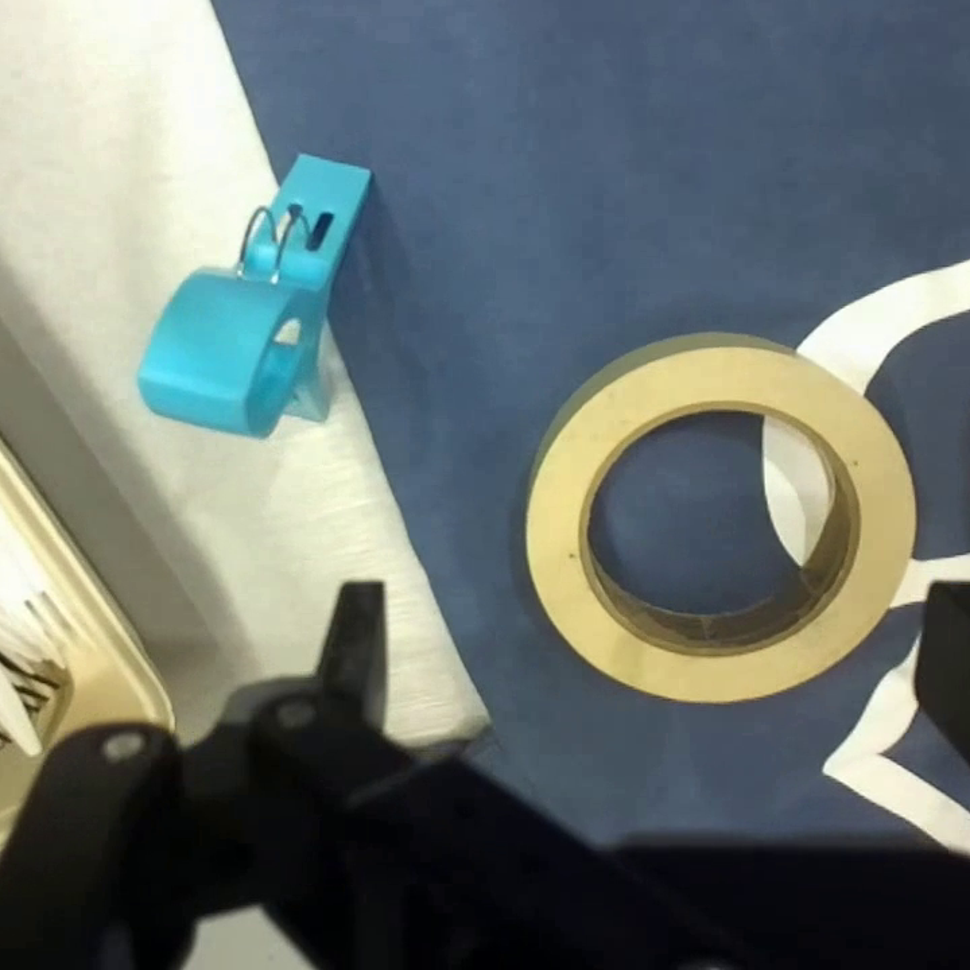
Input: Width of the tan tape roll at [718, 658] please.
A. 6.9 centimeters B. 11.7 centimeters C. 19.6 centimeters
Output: B
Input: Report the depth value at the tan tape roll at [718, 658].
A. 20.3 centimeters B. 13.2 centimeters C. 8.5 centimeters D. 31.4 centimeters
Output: D
